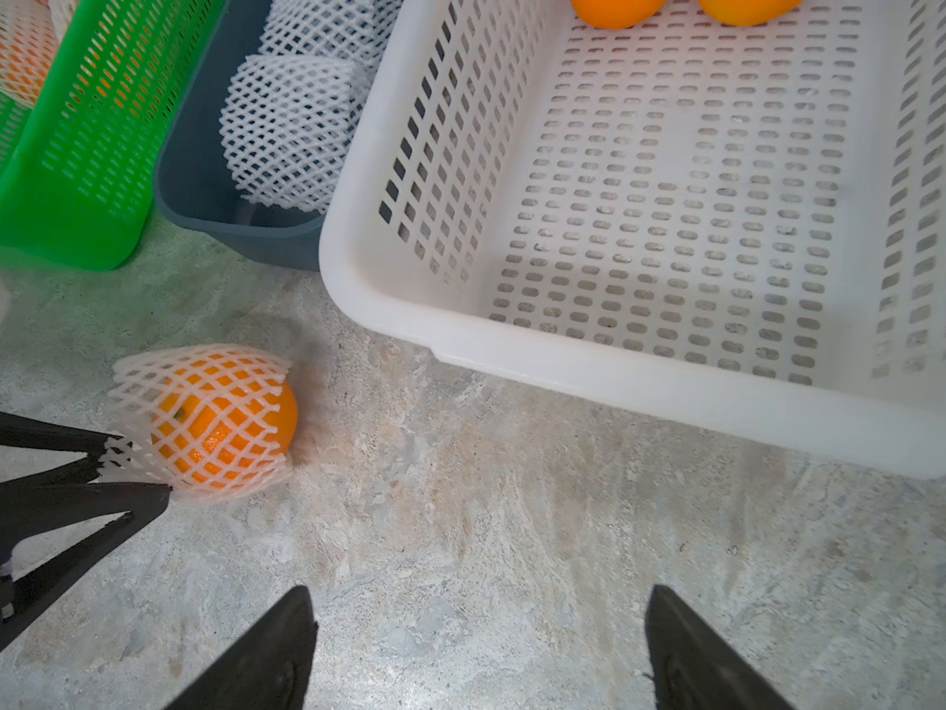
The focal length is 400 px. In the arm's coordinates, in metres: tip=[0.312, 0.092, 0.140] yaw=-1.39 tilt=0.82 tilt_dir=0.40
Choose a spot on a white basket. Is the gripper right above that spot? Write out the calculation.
White basket: pixel (599, 374)
Going straight down, the gripper lands at: (531, 556)
Error right in the image ≈ 0.034 m
Error up in the image ≈ 0.057 m
Image right, in the arm's axes = (cos(yaw), sin(yaw)) = (cos(-1.39), sin(-1.39)) = (0.180, -0.984)
Image up, in the arm's axes = (-sin(yaw), cos(yaw)) = (0.984, 0.180)
Move = error right · image right + error up · image up = 0.034 · (0.180, -0.984) + 0.057 · (0.984, 0.180) = (0.062, -0.023) m
New position = tip + move = (0.312, 0.092) + (0.062, -0.023) = (0.374, 0.069) m
Distance to move = √(0.062² + (-0.023)²) = 0.066 m
Lined up (within 0.02 m)? 0.066 ≥ 0.02, so no
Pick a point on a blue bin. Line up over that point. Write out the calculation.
Blue bin: pixel (193, 178)
Going straight down, the gripper lands at: (531, 556)
Error right in the image ≈ -0.216 m
Error up in the image ≈ 0.224 m
Image right, in the arm's axes = (cos(yaw), sin(yaw)) = (cos(-1.39), sin(-1.39)) = (0.180, -0.984)
Image up, in the arm's axes = (-sin(yaw), cos(yaw)) = (0.984, 0.180)
Move = error right · image right + error up · image up = -0.216 · (0.180, -0.984) + 0.224 · (0.984, 0.180) = (0.182, 0.253) m
New position = tip + move = (0.312, 0.092) + (0.182, 0.253) = (0.494, 0.345) m
Distance to move = √(0.182² + 0.253²) = 0.312 m
Already lined up (within 0.02 m)? 0.312 ≥ 0.02, so no
